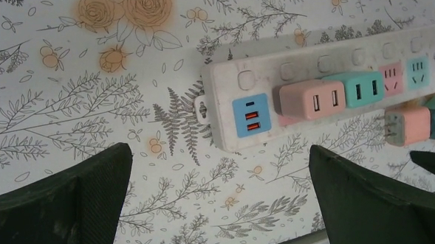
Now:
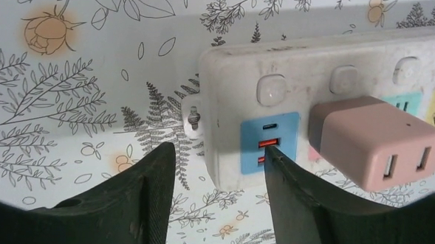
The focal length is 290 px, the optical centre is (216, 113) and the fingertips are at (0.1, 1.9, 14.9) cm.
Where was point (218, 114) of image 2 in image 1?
[218, 96]
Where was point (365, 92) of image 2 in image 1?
[303, 78]
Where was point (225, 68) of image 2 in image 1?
[218, 68]
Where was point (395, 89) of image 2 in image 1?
[321, 75]
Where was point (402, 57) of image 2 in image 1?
[320, 55]
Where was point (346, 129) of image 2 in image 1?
[290, 90]
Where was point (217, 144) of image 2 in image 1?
[219, 116]
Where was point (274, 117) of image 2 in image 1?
[251, 97]
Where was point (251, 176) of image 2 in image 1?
[245, 139]
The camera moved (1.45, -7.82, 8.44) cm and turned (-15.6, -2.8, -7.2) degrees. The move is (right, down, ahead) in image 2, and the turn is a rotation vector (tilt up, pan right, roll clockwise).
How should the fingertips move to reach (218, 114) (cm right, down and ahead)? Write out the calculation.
Match in image 1: (218, 96)
Lens distortion: small
Corrected for the turn = (218, 96) rotated by (15.6, 2.8, 7.2) degrees = (240, 15)
Shift in y = 15 - 114 = -99 px
Pixels from centre = 15 - 113 = -98 px
Depth = (focal length · move down - pixels from centre · move ahead) / shift = (290 · (-7.82) - (-98) · 8.44) / (-99) = (-2267.8 - (-827.12)) / (-99) = -1440.68 / (-99) = 14.6 cm
Right of the camera = (x - centre x) · depth / focal length = (218 - 216) · 14.6 / 290 = 0.1 cm
Down from the camera = (y - centre y) · depth / focal length = (114 - 113) · 14.6 / 290 = 0.1 cm
From the fingertips = (right, down, depth) - fingertips = (0.1, 0.1, 14.6) - (0.1, 1.9, 14.9) = (0.0, -1.8, -0.3) cm
Between the fingers? maybe
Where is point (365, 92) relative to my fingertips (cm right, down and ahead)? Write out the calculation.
Match in image 1: (303, 78)
Lens distortion: small
Corrected for the turn = (303, 78) rotated by (15.6, 2.8, 7.2) degrees = (335, 5)
Shift in y = 5 - 92 = -87 px
Pixels from centre = 5 - 113 = -108 px
Depth = (focal length · move down - pixels from centre · move ahead) / shift = (290 · (-7.82) - (-108) · 8.44) / (-87) = (-2267.8 - (-911.52)) / (-87) = -1356.28 / (-87) = 15.6 cm
Right of the camera = (x - centre x) · depth / focal length = (365 - 216) · 15.6 / 290 = 8.0 cm
Down from the camera = (y - centre y) · depth / focal length = (92 - 113) · 15.6 / 290 = -1.1 cm
From the fingertips = (right, down, depth) - fingertips = (8.0, -1.1, 15.6) - (0.1, 1.9, 14.9) = (7.9, -3.0, 0.7) cm
Between the fingers? no
